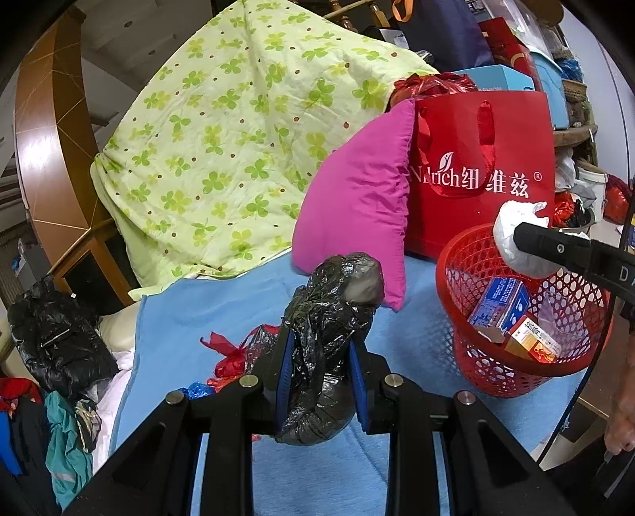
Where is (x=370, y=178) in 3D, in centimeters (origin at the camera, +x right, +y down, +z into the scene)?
(9.5, -16.6, 39.8)

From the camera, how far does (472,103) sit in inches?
9.86

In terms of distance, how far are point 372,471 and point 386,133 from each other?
20.05 inches

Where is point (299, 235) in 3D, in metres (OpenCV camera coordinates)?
(-0.042, -0.090, 0.585)

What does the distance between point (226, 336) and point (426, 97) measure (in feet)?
2.19

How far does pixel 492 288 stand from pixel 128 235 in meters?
1.28

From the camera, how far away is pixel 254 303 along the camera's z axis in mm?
589

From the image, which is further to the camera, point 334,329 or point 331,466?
point 331,466

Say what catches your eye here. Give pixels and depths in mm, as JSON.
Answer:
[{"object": "blue sheet", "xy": [222, 310], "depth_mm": 615}, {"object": "crumpled black plastic bag", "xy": [330, 341], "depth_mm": 109}]

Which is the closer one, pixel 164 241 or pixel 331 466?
pixel 331 466

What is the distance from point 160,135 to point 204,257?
62.0 centimetres

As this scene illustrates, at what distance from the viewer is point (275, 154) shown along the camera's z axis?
91.5 cm

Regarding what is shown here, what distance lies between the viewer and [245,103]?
2.748ft

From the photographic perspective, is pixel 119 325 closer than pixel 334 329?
No

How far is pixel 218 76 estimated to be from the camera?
0.76m

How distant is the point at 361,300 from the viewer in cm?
12.6

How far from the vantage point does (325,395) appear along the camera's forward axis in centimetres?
10.4

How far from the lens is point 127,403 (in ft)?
1.31
